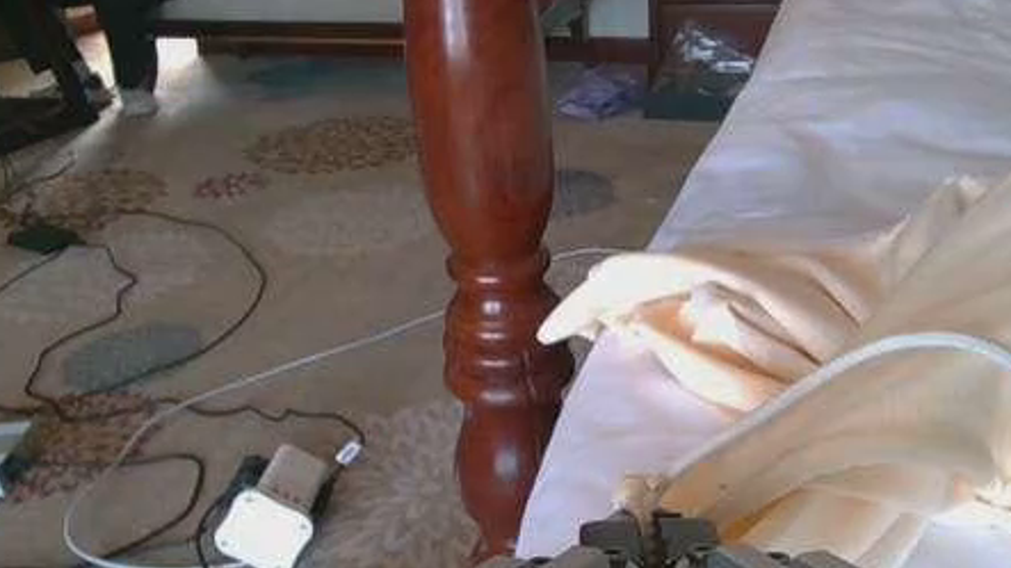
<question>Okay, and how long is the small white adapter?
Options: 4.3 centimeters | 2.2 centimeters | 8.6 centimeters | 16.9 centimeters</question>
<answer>16.9 centimeters</answer>
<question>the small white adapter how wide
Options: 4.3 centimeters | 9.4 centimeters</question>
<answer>9.4 centimeters</answer>
